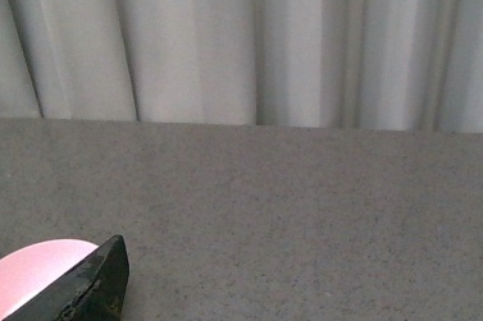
Q: If I want the fingers aimed exactly at the plate at <21, 275>, how do I shift them without going forward? Reply in plain English.
A: 0.241 m left and 0.262 m down.
Q: How much more forward travel do the fingers need to be level with the plate at <21, 275>? Reply in plain English.
A: Still 0.247 m.
